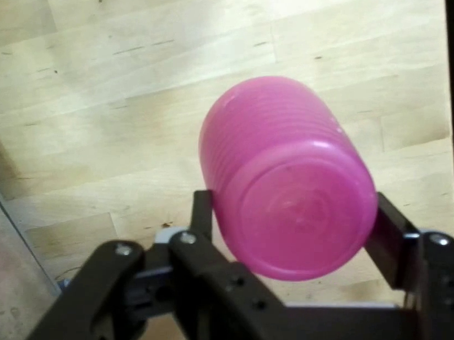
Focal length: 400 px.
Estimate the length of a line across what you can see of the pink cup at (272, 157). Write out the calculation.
Physical size ≈ 9.1 cm
Opposite edges: (236, 85), (330, 272)
Apparent size = √((330 − 236)² + (272 − 85)²) = 209 px
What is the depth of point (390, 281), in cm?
13.8
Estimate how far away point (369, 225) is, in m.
0.145
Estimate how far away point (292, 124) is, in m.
0.147
